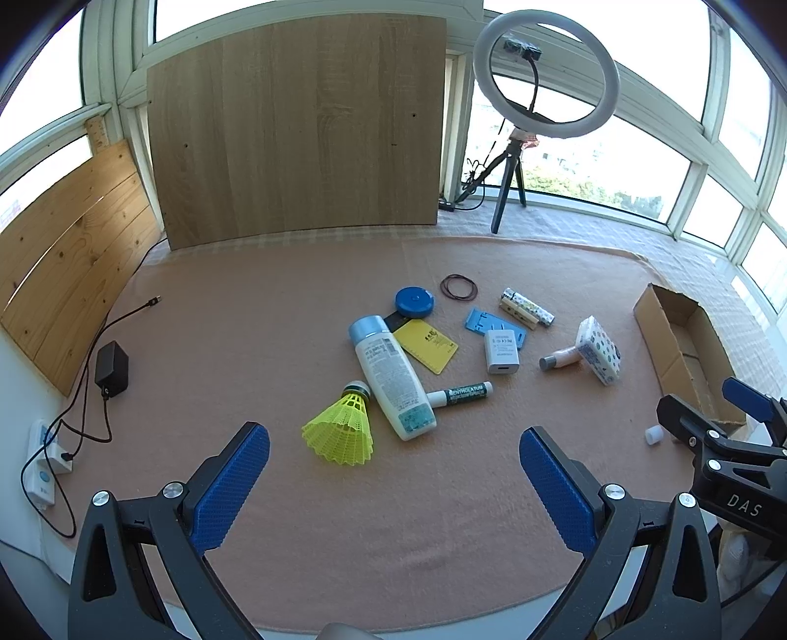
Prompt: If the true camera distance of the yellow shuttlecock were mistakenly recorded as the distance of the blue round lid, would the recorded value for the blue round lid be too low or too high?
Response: too low

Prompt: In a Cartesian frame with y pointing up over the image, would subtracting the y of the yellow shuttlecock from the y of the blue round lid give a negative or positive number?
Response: positive

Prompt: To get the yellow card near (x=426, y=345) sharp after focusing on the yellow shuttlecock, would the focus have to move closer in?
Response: no

